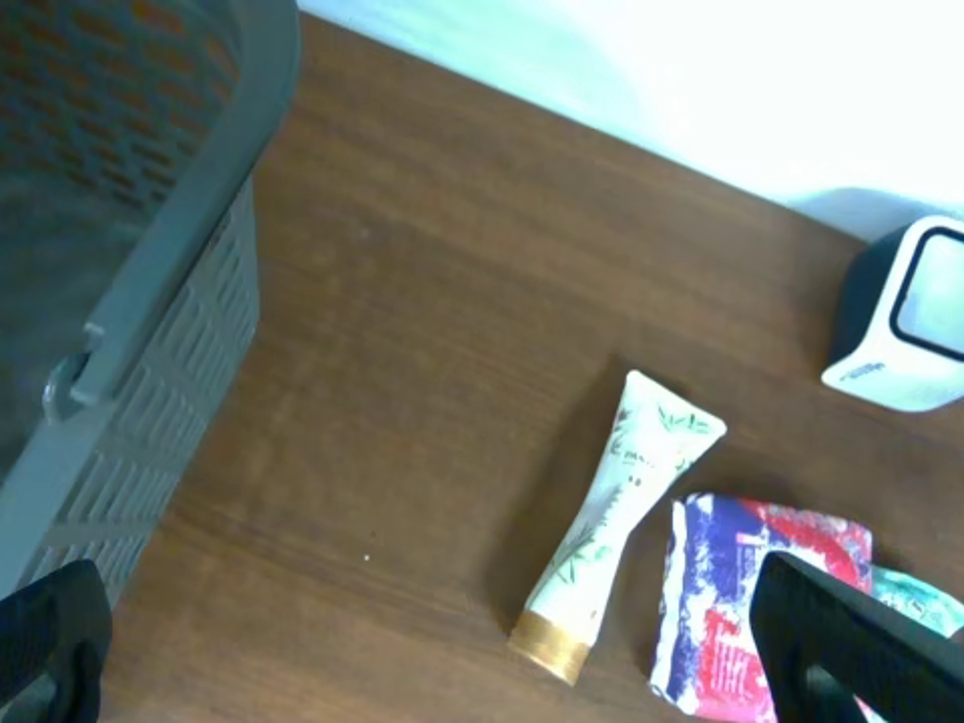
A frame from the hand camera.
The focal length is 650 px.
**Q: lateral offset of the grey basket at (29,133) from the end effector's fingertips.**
25.7 centimeters left

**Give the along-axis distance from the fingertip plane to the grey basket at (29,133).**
36.1 centimeters

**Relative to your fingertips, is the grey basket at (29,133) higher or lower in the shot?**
higher

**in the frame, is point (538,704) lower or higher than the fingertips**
lower

